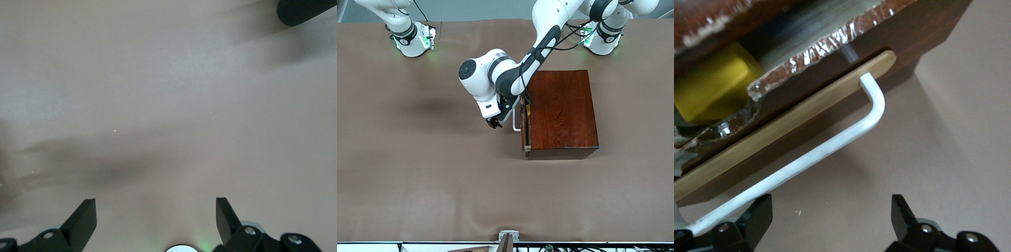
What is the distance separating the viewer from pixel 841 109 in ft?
0.872

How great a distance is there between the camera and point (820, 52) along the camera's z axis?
0.106m

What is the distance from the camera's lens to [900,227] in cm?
12.5

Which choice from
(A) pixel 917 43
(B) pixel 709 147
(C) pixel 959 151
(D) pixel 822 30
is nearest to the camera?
(B) pixel 709 147

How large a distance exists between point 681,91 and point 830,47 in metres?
0.079

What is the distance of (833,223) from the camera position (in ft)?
0.851

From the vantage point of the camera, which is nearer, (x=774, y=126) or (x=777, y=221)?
(x=774, y=126)

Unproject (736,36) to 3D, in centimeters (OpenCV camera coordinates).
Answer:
(-4.9, -4.1, 9.1)

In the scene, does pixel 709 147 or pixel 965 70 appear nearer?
pixel 709 147

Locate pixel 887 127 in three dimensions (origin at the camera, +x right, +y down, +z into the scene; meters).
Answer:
(0.058, -0.001, 0.275)

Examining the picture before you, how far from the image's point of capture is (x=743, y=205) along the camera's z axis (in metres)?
0.134

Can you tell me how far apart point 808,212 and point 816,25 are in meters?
0.220

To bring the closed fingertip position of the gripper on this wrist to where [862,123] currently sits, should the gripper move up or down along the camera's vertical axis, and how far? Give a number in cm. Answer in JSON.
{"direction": "up", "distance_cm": 6.5}

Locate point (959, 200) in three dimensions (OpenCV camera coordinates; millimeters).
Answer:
(141, 88, 247)

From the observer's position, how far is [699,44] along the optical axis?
0.279ft

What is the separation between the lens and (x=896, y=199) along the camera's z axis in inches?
5.47

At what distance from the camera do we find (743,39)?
0.161 m

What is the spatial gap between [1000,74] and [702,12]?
1.072 feet

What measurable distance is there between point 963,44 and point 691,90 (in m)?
0.321

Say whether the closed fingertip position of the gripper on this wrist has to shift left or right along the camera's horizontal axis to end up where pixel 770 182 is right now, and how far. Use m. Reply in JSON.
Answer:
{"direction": "left", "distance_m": 0.037}

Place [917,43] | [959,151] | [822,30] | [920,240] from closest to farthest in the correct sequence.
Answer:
[920,240] → [917,43] → [822,30] → [959,151]

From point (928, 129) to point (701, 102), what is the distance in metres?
0.246

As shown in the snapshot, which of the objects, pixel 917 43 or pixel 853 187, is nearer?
pixel 917 43

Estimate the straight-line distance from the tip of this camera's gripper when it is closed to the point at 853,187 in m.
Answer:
0.104

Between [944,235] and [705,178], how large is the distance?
0.160m

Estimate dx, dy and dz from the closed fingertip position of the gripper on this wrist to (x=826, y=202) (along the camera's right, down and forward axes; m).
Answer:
(-0.013, 0.035, 0.101)

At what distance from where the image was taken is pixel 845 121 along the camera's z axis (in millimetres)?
282
